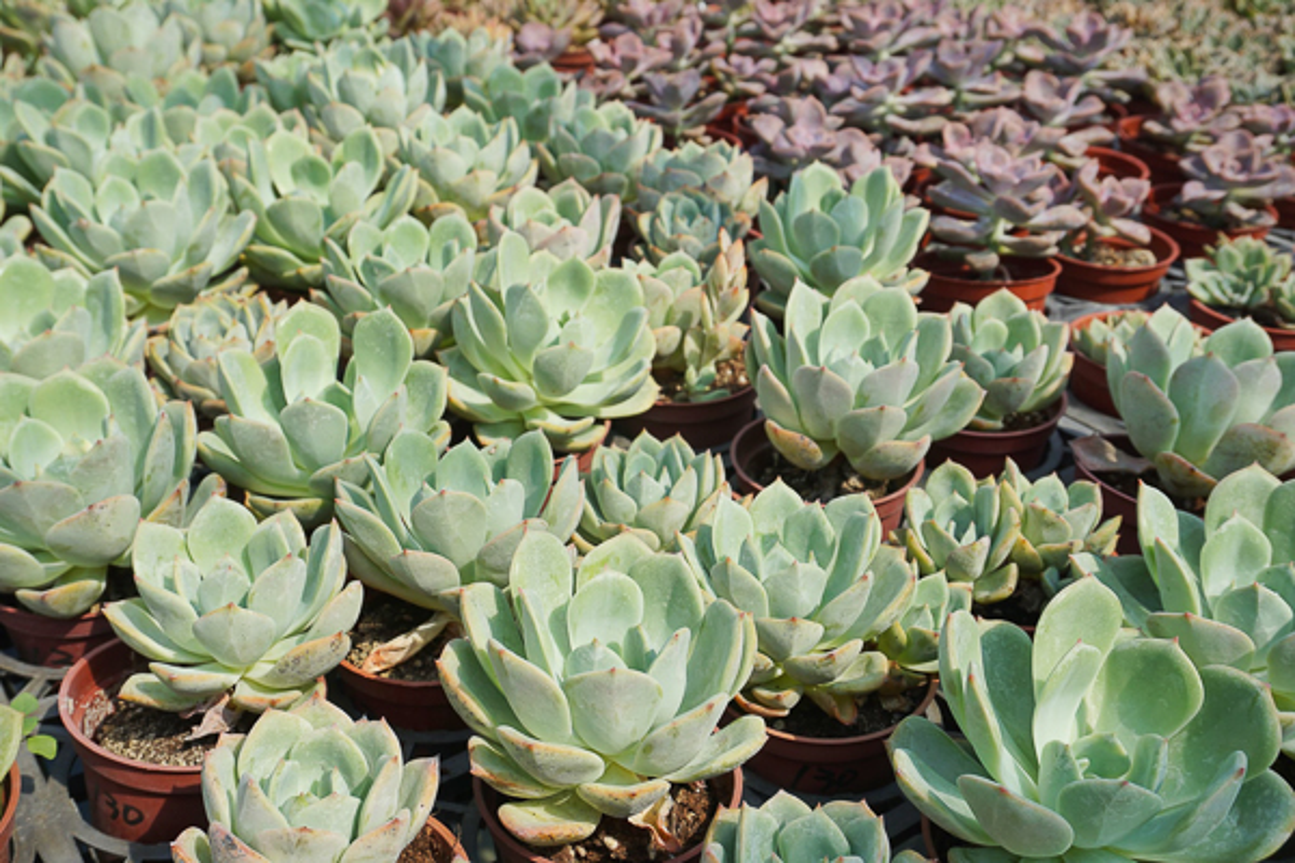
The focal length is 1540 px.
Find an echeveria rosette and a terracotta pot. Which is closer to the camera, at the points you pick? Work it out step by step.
Echeveria rosette: pixel (598, 687), depth ≈ 47.6 cm
Terracotta pot: pixel (117, 775), depth ≈ 54.0 cm
Depths: 47.6 < 54.0
Closer: echeveria rosette
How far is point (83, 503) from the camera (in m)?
0.594
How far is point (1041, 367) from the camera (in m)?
0.714
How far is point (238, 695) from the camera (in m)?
0.544
